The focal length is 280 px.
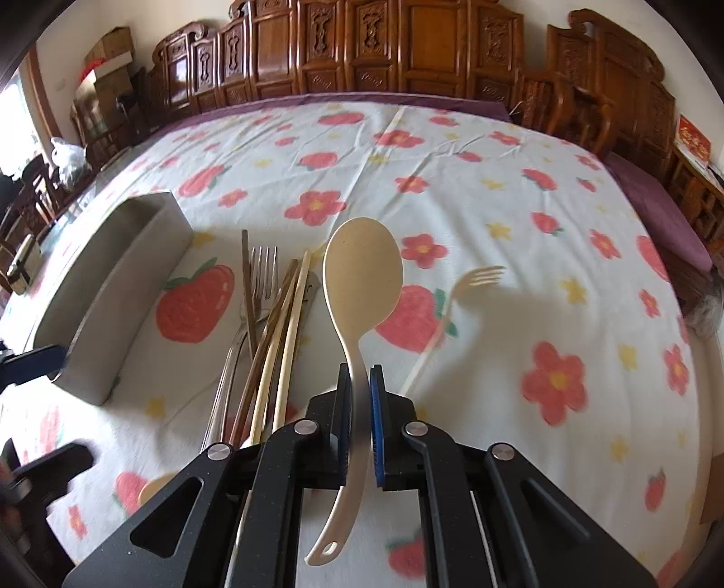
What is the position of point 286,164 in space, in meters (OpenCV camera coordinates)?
(-0.091, -0.173, 0.304)

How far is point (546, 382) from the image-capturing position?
141 mm

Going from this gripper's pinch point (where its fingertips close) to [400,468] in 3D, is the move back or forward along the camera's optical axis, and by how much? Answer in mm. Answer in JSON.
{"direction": "back", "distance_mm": 62}

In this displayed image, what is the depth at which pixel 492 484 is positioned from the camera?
0.194 ft

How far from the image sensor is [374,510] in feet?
0.372

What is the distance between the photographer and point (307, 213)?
0.242m

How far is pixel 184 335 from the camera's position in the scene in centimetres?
17.9

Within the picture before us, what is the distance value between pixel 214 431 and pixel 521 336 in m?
0.203

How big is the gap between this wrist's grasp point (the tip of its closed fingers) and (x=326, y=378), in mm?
35

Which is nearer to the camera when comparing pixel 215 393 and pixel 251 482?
pixel 251 482

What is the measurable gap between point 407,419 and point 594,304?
0.645 feet

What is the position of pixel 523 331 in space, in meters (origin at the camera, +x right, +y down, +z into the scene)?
(0.108, 0.018, 0.162)

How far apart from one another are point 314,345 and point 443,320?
0.270ft

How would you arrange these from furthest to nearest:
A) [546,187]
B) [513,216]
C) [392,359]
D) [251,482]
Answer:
1. [546,187]
2. [513,216]
3. [392,359]
4. [251,482]

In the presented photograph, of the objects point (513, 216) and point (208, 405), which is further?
point (513, 216)

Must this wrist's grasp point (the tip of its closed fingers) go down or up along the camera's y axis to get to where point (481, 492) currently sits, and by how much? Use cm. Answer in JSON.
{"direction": "down", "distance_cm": 1.7}

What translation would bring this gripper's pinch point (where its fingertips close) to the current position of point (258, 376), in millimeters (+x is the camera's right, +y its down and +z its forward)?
(-61, 5, 22)

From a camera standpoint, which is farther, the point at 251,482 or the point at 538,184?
the point at 538,184

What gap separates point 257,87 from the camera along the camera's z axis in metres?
0.957

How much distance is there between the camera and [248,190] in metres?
0.279

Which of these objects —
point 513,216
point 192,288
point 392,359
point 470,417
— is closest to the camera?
point 470,417

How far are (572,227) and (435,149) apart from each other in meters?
0.192

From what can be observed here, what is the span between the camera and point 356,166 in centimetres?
28.5

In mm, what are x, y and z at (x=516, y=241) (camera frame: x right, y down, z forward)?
(133, -55, 208)

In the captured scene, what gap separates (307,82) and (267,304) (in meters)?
1.220

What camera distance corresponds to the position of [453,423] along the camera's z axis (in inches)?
5.37

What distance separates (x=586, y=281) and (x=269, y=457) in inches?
10.05
